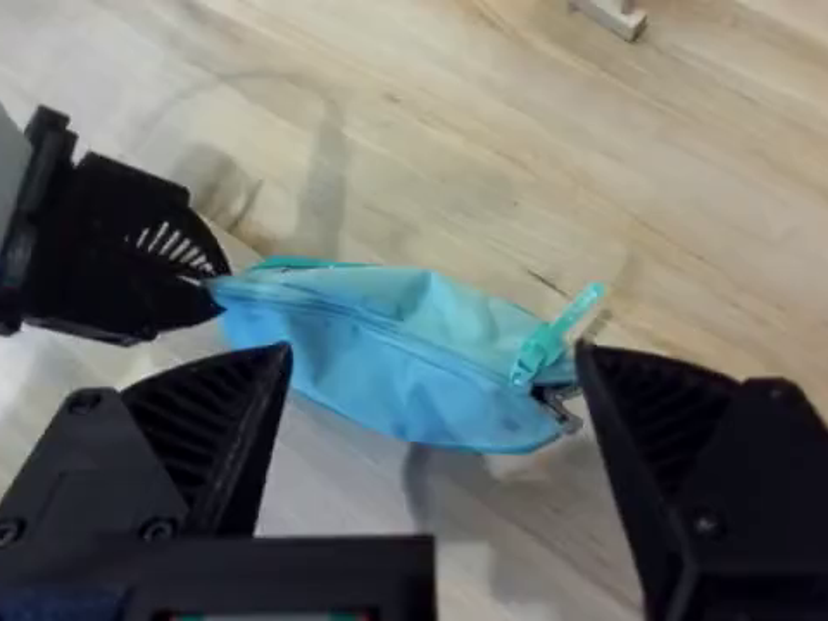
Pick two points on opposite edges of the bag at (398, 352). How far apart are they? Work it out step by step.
Actual size ≈ 9.9 cm
Endpoints: (391, 436), (407, 268)
Apparent size = √((407 - 391)² + (436 - 268)²) = 169 px
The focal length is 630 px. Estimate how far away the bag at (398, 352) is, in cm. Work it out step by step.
Depth = focal length × actual size / apparent size = 630 × 9.9 / 169 = 36.9 cm
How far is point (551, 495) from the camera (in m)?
0.376
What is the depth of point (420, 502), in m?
0.391
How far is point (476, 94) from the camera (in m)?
0.444
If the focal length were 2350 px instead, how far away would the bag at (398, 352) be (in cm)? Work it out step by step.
Depth = focal length × actual size / apparent size = 2350 × 9.9 / 169 = 137.7 cm
